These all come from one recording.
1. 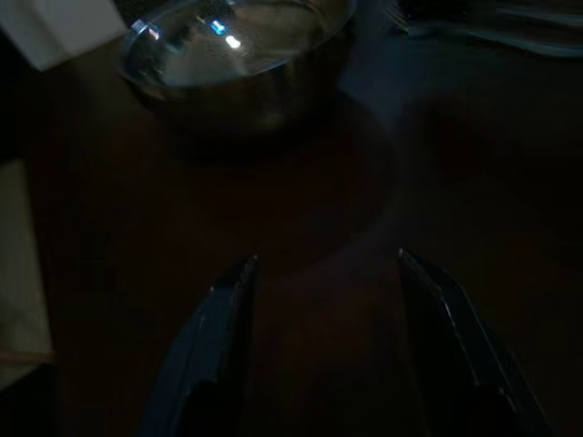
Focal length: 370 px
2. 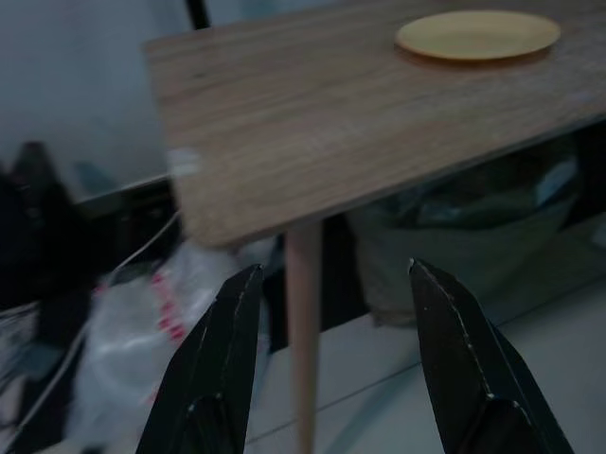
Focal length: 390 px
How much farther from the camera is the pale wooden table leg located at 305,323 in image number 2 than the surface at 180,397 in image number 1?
382mm
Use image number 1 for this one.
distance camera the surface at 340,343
159mm
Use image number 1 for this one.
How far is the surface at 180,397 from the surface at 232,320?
19mm
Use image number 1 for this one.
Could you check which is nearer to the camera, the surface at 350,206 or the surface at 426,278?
the surface at 426,278
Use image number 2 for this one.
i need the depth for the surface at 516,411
64mm
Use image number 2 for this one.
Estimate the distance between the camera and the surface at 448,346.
82mm
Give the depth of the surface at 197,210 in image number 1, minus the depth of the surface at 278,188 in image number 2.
-91mm
